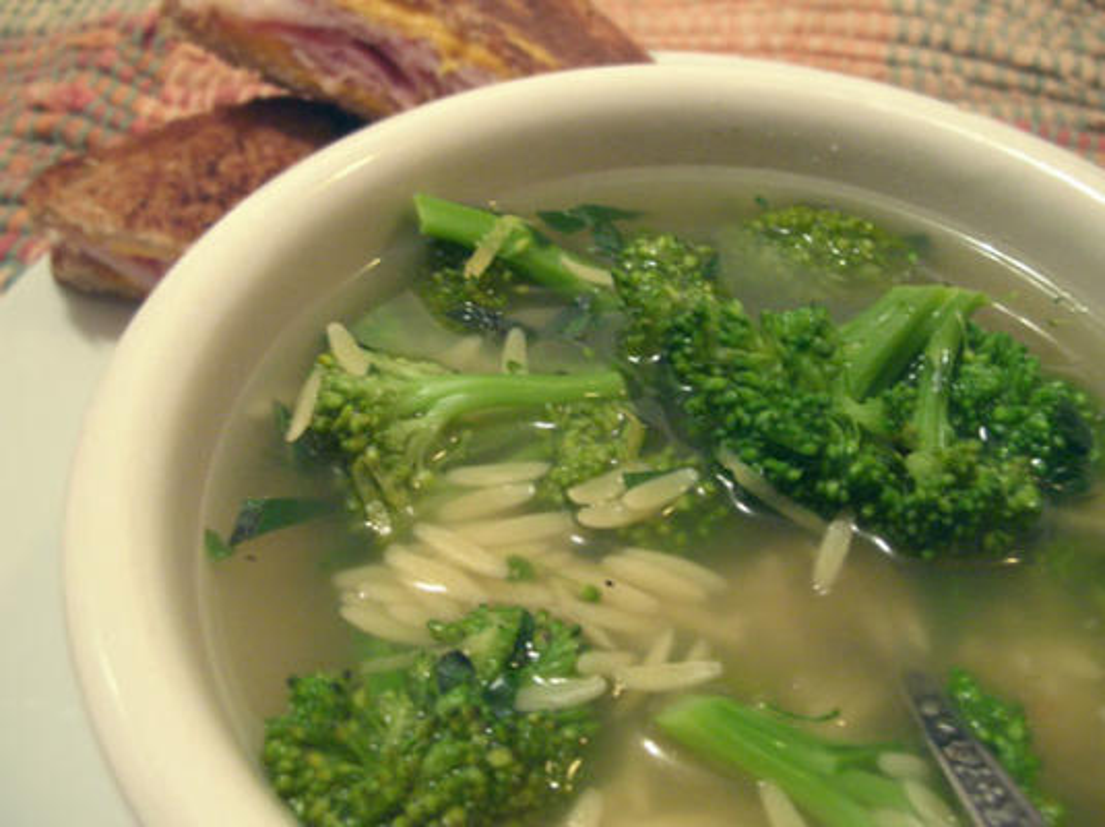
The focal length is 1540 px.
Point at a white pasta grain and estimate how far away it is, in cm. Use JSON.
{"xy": [519, 528], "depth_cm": 15.2}
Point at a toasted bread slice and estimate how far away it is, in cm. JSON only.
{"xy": [166, 189], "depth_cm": 18.9}
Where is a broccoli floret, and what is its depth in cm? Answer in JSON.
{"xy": [420, 420], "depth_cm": 15.4}
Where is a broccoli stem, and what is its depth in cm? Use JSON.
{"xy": [507, 391], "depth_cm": 15.7}
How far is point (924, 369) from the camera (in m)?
0.155
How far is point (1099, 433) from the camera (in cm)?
16.0
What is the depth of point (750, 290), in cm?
17.4
